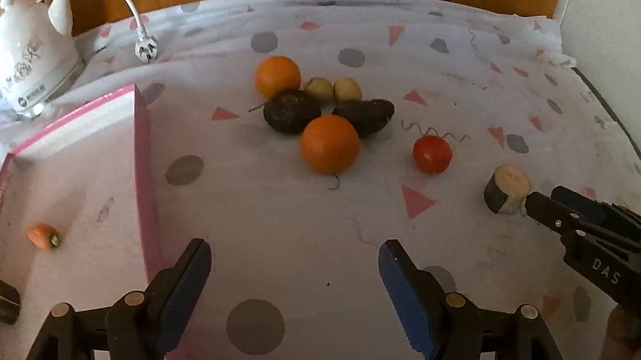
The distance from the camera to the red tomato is 18.0cm.
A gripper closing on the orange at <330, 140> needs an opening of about 3.8cm.
